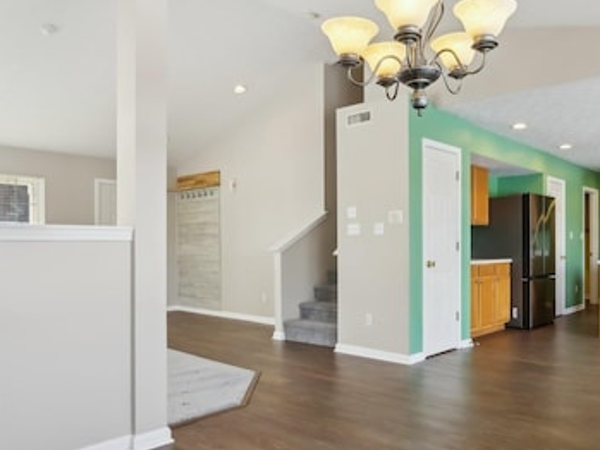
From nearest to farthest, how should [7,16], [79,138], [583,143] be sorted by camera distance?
[7,16], [583,143], [79,138]

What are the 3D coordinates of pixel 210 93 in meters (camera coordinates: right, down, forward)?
(-1.12, -1.70, 6.80)

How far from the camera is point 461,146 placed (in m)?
5.24

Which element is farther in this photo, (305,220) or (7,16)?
(305,220)

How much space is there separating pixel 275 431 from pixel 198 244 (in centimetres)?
565

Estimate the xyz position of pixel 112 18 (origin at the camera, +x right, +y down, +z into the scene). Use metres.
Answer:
(-1.73, -1.94, 5.05)

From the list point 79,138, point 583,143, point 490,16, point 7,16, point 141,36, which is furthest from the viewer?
point 79,138

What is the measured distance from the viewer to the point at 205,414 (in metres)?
3.28

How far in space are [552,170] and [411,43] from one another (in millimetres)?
5846

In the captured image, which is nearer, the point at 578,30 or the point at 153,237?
the point at 153,237

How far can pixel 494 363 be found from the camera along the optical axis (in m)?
4.43

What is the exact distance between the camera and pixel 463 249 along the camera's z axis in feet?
17.2

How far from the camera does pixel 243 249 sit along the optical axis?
7.51 metres

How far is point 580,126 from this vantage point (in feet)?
17.4

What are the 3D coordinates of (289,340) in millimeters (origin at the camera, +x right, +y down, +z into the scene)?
(-93, 1308, 5703)

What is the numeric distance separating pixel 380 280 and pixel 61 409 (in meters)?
2.91

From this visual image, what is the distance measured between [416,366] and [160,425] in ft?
7.69

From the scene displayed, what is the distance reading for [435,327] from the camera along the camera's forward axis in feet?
15.7

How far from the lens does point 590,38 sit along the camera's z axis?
3.82m

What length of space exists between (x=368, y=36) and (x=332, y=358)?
126 inches

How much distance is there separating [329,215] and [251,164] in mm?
1613

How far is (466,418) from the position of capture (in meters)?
3.05

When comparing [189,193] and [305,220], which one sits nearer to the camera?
[305,220]
